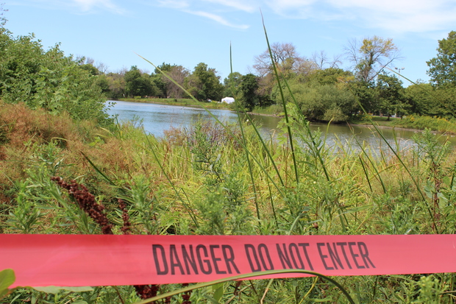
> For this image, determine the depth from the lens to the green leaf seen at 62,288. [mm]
701
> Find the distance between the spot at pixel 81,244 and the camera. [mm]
716
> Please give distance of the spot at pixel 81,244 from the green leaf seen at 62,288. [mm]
70
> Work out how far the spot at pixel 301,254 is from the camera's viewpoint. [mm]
730
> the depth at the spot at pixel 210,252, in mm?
719
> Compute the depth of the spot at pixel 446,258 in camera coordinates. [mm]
747
